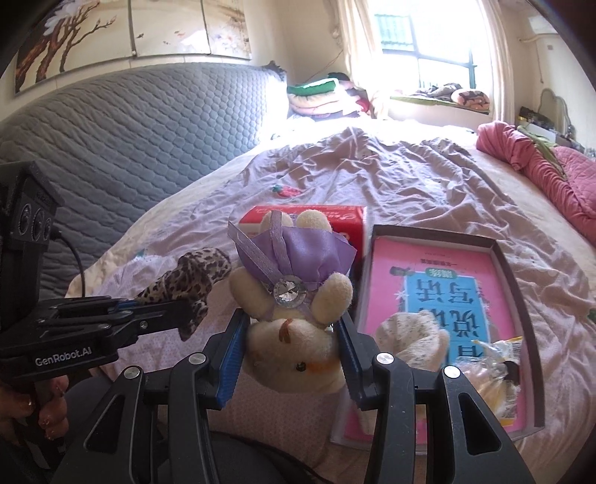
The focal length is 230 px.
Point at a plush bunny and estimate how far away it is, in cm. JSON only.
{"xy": [292, 285], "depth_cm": 10.7}
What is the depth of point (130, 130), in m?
0.527
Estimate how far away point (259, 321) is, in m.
0.108
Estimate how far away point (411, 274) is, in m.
0.287
